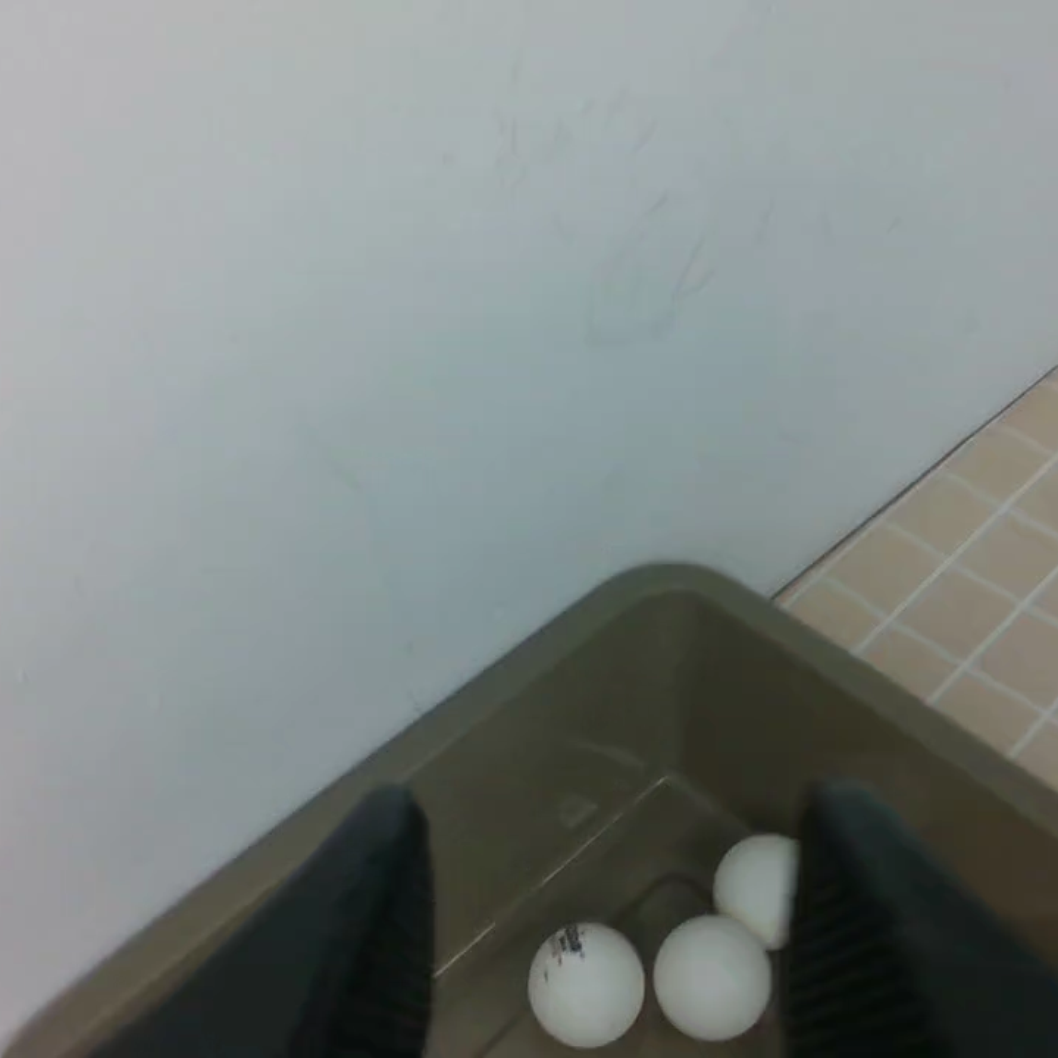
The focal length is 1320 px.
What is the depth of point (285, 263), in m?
0.318
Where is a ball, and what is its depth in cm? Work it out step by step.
Position in the image: (711, 960)
Opposite edges: (660, 1004), (764, 952)
Apparent size = sqrt((764 - 660)^2 + (1004 - 952)^2) = 116 px
True size: about 4.0 cm
Depth = focal length * true size / apparent size = 1320 * 4.0 / 116 = 45.5 cm
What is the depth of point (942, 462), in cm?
65.0
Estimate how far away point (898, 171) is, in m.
0.474
